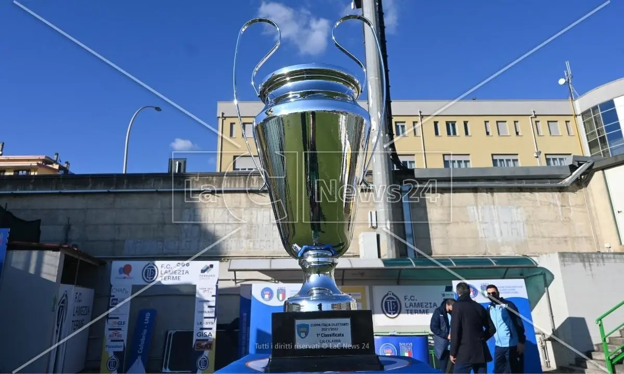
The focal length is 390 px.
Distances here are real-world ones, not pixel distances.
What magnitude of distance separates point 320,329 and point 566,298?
7.68 m

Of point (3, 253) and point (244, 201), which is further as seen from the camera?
point (244, 201)

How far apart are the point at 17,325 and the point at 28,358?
56 cm

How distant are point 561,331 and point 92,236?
9.37 meters

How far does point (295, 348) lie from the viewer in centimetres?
127

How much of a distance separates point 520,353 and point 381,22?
8063 mm

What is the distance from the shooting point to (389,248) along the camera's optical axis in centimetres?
806

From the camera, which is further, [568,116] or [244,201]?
[568,116]

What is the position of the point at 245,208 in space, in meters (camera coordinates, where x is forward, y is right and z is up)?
(8.41, -1.44, -0.46)

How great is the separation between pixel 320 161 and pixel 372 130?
23.5 feet

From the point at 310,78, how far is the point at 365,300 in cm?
630

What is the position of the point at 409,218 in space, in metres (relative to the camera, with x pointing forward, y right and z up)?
(8.51, 2.12, -0.69)

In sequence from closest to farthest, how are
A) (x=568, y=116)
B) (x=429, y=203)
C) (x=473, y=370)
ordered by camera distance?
(x=473, y=370), (x=429, y=203), (x=568, y=116)

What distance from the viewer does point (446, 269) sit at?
298 inches

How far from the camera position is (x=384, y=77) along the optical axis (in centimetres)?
156

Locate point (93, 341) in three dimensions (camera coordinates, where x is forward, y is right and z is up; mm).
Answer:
(7543, -4201, -2969)

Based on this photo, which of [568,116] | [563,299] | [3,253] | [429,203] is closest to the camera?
[3,253]

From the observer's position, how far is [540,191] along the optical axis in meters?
8.85

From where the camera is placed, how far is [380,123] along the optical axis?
1168 mm

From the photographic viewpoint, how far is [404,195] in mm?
8688

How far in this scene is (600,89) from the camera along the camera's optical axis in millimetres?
25766

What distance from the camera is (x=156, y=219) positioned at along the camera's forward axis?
8250 mm

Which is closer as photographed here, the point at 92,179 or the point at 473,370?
the point at 473,370
